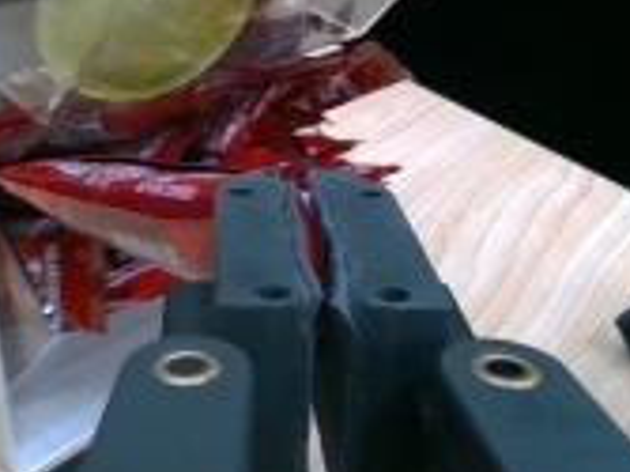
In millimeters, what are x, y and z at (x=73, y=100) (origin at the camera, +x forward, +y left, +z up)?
(188, 57, 32)

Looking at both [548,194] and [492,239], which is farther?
[548,194]

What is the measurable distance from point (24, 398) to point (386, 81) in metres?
0.167

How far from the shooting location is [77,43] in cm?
17.4

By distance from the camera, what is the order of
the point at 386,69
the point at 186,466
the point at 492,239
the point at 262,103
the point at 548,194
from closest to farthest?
1. the point at 186,466
2. the point at 262,103
3. the point at 386,69
4. the point at 492,239
5. the point at 548,194

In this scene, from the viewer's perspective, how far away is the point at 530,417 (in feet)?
0.224

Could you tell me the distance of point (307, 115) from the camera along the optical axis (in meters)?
0.264

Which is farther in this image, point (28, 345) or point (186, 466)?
point (28, 345)

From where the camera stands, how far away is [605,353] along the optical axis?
14.94 inches

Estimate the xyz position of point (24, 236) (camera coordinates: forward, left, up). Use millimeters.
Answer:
(214, 79, 0)

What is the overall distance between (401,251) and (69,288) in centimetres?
13.8

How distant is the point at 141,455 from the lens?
0.060 meters

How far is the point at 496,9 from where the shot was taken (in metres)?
0.981

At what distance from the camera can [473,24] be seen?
100.5 cm

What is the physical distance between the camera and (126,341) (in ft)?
1.029

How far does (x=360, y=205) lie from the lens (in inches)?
4.13

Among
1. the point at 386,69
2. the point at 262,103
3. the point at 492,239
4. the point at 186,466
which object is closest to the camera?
the point at 186,466

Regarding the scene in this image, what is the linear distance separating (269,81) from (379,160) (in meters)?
0.243

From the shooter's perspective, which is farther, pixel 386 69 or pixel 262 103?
pixel 386 69

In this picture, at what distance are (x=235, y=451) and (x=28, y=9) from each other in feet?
0.468

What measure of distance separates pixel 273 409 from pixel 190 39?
13.3 cm

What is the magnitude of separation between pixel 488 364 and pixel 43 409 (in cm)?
23.7

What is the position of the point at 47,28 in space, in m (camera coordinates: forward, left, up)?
(0.173, 0.059, 0.046)
